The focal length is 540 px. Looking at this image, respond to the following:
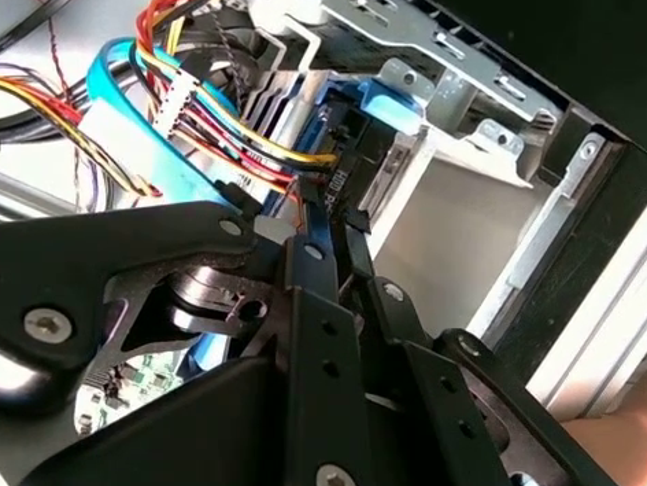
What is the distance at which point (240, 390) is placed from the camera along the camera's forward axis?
0.081 m

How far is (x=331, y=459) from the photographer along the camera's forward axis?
68mm

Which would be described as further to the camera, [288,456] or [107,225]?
[107,225]

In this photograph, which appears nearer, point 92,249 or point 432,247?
point 92,249

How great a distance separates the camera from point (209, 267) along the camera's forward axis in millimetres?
106

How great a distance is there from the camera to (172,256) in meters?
0.094

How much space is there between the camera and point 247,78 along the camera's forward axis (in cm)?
24.8

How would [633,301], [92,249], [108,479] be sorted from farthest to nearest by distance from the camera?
[633,301], [92,249], [108,479]

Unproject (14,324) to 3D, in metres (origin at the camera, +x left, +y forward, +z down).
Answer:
(0.038, 0.064, 0.010)

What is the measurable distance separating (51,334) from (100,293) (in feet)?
0.039

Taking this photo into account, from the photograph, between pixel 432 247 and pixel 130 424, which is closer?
pixel 130 424

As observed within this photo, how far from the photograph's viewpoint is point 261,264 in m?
0.119

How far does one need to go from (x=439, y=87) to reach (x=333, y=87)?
0.103ft

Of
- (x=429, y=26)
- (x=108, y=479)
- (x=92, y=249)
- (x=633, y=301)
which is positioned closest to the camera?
(x=108, y=479)

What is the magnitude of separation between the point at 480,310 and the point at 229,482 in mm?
126

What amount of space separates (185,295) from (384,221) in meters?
0.080

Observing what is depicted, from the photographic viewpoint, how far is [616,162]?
0.167 metres

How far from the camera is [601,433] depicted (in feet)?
1.348

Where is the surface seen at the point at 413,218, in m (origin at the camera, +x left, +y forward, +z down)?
(-0.046, 0.285, -0.012)

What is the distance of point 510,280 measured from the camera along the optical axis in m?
0.175

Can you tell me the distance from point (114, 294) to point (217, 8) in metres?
0.179

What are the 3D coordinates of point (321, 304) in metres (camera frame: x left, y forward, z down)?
(0.000, 0.100, 0.011)
